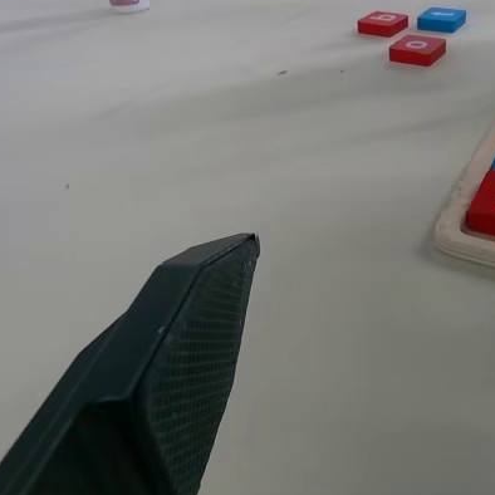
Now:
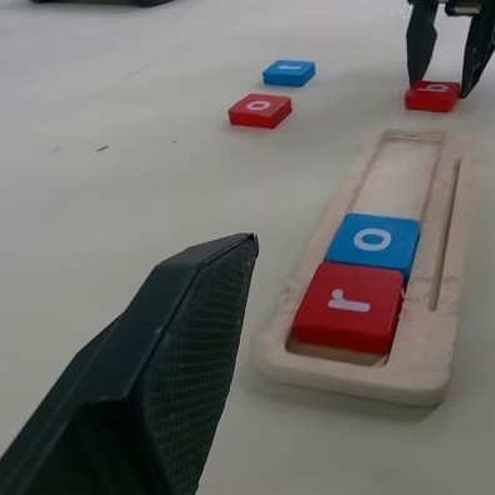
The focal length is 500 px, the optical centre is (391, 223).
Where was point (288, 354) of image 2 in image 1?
[463, 235]
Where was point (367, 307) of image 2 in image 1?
out of view
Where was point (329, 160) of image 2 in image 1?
[484, 93]
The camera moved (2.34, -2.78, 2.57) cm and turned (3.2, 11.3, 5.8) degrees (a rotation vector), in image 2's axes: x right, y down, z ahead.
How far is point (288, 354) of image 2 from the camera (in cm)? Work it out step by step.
Same point in image 1: (463, 235)
Lens distortion: small
Corrected for the turn = (463, 235) rotated by (-3.2, -11.3, -5.8) degrees = (366, 260)
Shift in y = 260 - 354 = -94 px
Pixels from centre = 260 - 223 = 37 px
Depth = (focal length · move down - pixels from centre · move ahead) / shift = (500 · (-2.78) - 37 · 2.57) / (-94) = (-1390 - 95.09) / (-94) = -1485.09 / (-94) = 15.8 cm
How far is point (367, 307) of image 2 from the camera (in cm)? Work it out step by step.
Same point in image 1: out of view, so can't triangulate
Depth by eye ≈ 17.1 cm
